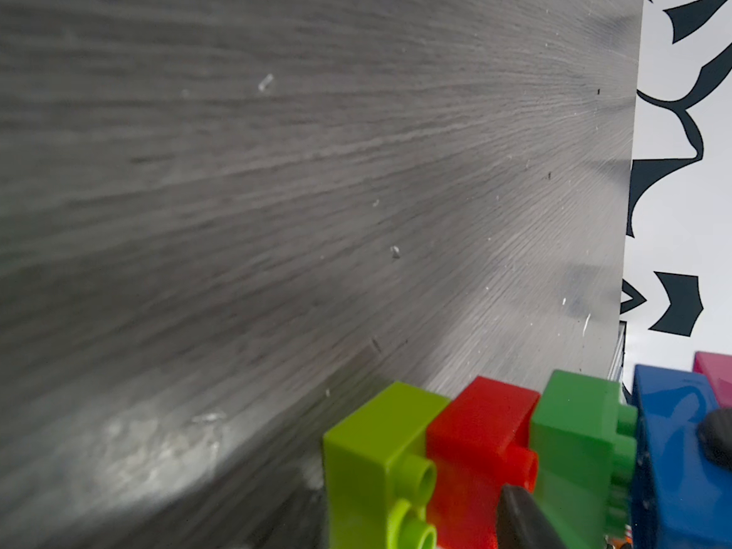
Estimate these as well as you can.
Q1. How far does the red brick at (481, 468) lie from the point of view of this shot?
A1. around 8.9 cm

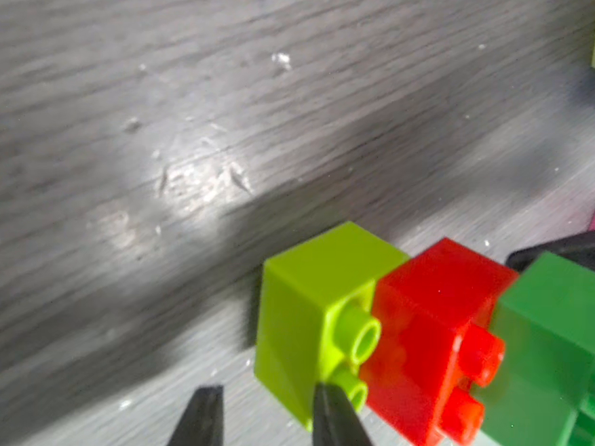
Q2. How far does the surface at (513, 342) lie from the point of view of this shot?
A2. around 10.4 cm

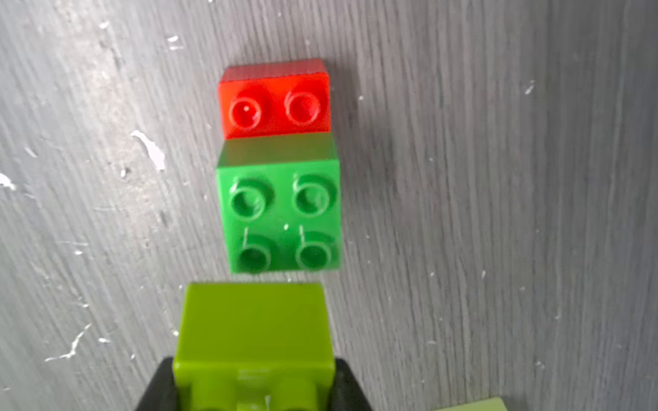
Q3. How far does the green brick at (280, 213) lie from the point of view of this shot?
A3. around 10.7 cm

